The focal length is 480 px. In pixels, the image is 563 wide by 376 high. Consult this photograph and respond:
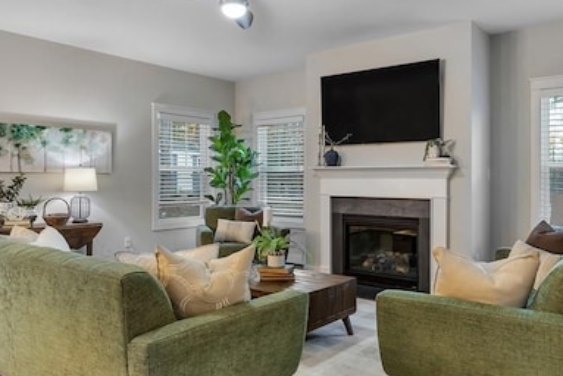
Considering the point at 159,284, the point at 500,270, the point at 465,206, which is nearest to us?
the point at 159,284

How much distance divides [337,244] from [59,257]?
12.0ft

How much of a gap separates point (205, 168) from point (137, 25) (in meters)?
2.49

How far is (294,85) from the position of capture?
6544mm

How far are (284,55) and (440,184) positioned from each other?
2414 mm

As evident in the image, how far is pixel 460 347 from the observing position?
214cm

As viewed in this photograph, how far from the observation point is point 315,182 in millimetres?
6072

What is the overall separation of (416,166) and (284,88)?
264cm

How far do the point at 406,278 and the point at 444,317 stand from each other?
8.99 feet

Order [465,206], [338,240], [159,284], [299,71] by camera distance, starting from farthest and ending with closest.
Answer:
[299,71] > [338,240] > [465,206] > [159,284]

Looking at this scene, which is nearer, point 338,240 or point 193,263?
point 193,263

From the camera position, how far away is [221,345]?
194 cm

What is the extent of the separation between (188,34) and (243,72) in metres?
1.83

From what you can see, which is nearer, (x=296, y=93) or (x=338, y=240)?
(x=338, y=240)

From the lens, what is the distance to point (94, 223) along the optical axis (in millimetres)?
4954

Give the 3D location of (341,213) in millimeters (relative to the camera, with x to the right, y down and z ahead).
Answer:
(673, 283, 5306)

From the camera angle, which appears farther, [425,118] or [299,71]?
[299,71]

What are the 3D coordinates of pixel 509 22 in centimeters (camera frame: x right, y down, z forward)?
(215, -156, 442)

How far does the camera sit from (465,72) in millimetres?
4446

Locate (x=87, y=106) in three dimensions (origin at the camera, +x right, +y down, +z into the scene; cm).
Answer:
(-220, -93, 543)

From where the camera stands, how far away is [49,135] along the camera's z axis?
5043 millimetres

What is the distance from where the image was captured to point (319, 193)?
573 cm

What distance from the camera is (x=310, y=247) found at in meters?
5.86
